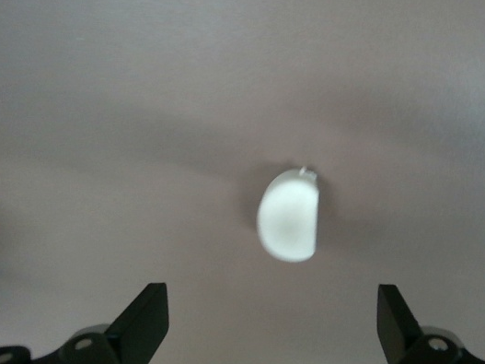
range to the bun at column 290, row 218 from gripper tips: 9 cm
